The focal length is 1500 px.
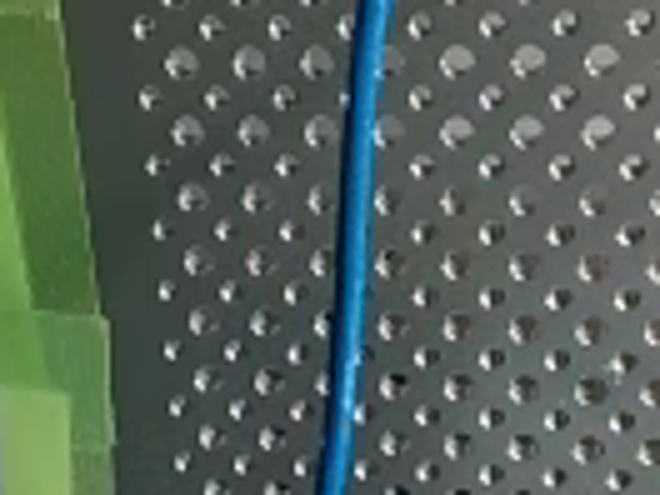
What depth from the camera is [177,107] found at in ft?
1.47

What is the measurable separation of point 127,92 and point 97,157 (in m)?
0.02

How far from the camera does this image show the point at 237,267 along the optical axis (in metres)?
0.46

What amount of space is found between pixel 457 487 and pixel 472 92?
0.416 feet

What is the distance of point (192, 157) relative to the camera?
0.45 meters

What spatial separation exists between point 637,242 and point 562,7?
72 millimetres

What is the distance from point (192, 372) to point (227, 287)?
31 millimetres

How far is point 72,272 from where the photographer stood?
47.1cm

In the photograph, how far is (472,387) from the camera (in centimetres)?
46.3

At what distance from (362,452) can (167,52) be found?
0.452 feet

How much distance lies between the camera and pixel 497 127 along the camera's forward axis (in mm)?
435

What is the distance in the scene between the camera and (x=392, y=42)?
431mm

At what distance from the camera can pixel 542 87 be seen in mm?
429

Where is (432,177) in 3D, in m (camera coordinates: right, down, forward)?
(0.030, -0.020, 0.443)

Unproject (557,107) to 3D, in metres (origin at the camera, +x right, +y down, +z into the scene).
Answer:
(0.064, -0.039, 0.431)

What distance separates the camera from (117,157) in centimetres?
45.7

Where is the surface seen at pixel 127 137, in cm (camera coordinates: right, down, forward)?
(-6.0, -3.2, 45.4)
